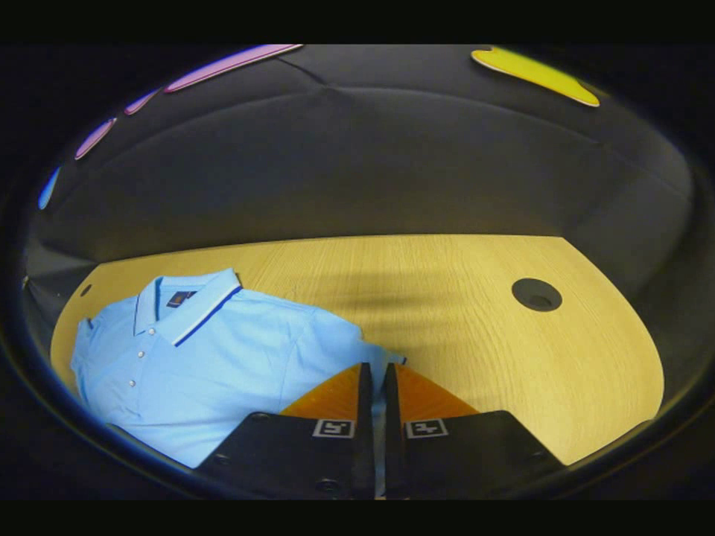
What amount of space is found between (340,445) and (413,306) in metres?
0.153

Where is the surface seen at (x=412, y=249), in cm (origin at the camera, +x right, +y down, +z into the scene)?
(6.6, -2.7, 26.9)

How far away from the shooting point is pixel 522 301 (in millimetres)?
176

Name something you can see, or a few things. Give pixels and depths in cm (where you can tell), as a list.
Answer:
- sleeve hem (404, 360)
- wooden table (494, 350): 13.8 cm

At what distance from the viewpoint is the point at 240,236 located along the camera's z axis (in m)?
0.327

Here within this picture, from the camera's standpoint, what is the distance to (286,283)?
0.780ft

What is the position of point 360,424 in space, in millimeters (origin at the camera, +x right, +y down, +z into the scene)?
(-1, 68, 66)

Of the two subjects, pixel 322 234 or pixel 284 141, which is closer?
pixel 284 141

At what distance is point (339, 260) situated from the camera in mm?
262

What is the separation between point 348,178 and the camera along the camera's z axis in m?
0.247

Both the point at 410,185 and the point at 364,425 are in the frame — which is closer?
the point at 364,425

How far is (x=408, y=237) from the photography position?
0.295m

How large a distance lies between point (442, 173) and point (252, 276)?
268 millimetres

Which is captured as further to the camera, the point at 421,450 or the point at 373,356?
the point at 373,356

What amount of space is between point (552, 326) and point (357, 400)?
0.630ft

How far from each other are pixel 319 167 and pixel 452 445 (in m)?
0.284

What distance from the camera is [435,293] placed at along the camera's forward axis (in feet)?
0.654

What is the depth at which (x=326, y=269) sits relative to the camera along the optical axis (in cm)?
25.2
